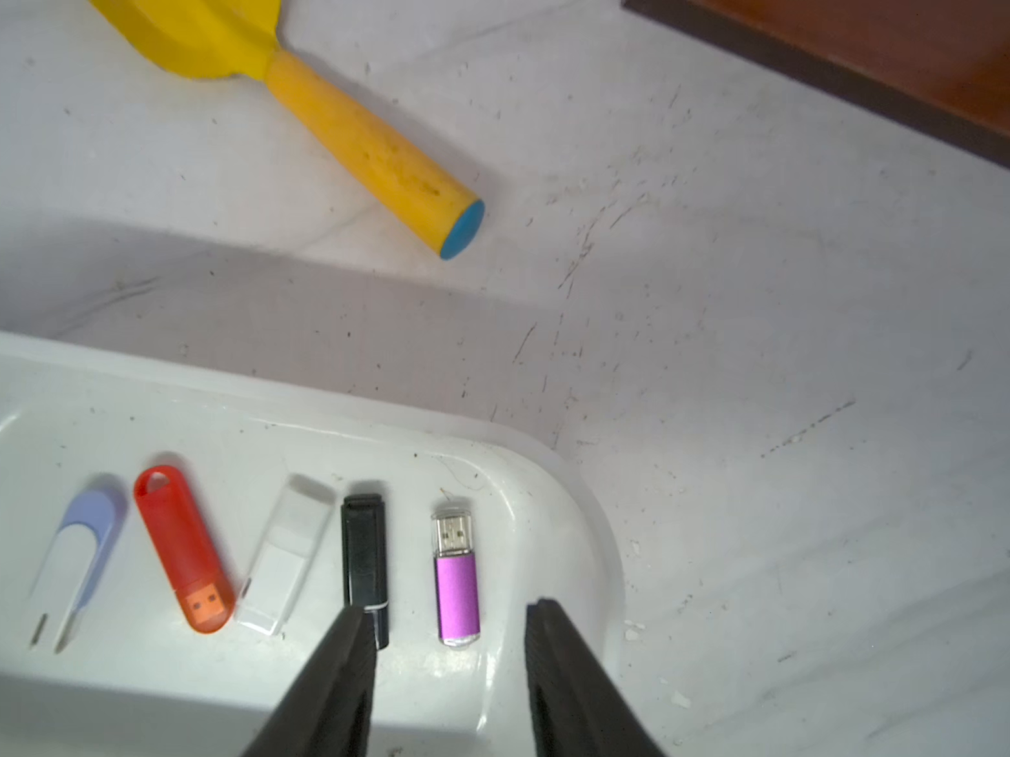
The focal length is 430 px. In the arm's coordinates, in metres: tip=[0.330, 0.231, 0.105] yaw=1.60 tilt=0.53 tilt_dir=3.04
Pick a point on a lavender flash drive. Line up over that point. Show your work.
Lavender flash drive: pixel (453, 520)
Spot straight below the gripper: (435, 523)
Gap right in the picture ≈ 0.007 m
Gap up in the picture ≈ 0.001 m
Picture right, in the arm's axes = (cos(yaw), sin(yaw)) = (cos(1.60), sin(1.60)) = (-0.029, 1.000)
Picture up, in the arm's axes = (-sin(yaw), cos(yaw)) = (-1.000, -0.029)
Move = gap right * picture right + gap up * picture up = 0.007 * (-0.029, 1.000) + 0.001 * (-1.000, -0.029) = (-0.001, 0.007) m
New position = tip + move = (0.330, 0.231) + (-0.001, 0.007) = (0.329, 0.238) m
Length of the move = sqrt((-0.001)^2 + 0.007^2) = 0.007 m
Lined up to begin with (within 0.02 m)? 0.007 < 0.02, so yes
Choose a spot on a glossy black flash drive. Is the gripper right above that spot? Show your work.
Glossy black flash drive: pixel (362, 514)
Spot straight below the gripper: (435, 523)
Gap right in the picture ≈ -0.030 m
Gap up in the picture ≈ 0.005 m
Picture right, in the arm's axes = (cos(yaw), sin(yaw)) = (cos(1.60), sin(1.60)) = (-0.029, 1.000)
Picture up, in the arm's axes = (-sin(yaw), cos(yaw)) = (-1.000, -0.029)
Move = gap right * picture right + gap up * picture up = -0.030 * (-0.029, 1.000) + 0.005 * (-1.000, -0.029) = (-0.004, -0.030) m
New position = tip + move = (0.330, 0.231) + (-0.004, -0.030) = (0.326, 0.201) m
Length of the move = sqrt((-0.004)^2 + (-0.030)^2) = 0.030 m
Lined up (within 0.02 m)? 0.030 >= 0.02, so no
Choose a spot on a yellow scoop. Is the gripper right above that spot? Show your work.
Yellow scoop: pixel (203, 39)
Spot straight below the gripper: (435, 523)
Gap right in the picture ≈ -0.097 m
Gap up in the picture ≈ 0.185 m
Picture right, in the arm's axes = (cos(yaw), sin(yaw)) = (cos(1.60), sin(1.60)) = (-0.029, 1.000)
Picture up, in the arm's axes = (-sin(yaw), cos(yaw)) = (-1.000, -0.029)
Move = gap right * picture right + gap up * picture up = -0.097 * (-0.029, 1.000) + 0.185 * (-1.000, -0.029) = (-0.182, -0.102) m
New position = tip + move = (0.330, 0.231) + (-0.182, -0.102) = (0.148, 0.129) m
Length of the move = sqrt((-0.182)^2 + (-0.102)^2) = 0.209 m
Lined up (within 0.02 m)? 0.209 >= 0.02, so no
